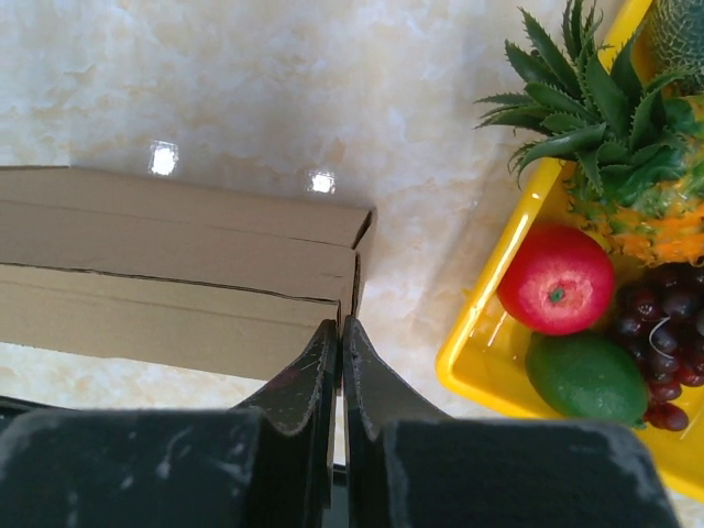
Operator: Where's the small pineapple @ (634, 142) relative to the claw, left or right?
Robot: Right
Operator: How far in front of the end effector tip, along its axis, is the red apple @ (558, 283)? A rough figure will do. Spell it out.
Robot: Ninety millimetres
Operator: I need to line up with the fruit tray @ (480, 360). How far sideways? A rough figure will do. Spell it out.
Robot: Right: one hundred nine millimetres
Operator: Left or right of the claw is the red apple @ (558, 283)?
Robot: Right
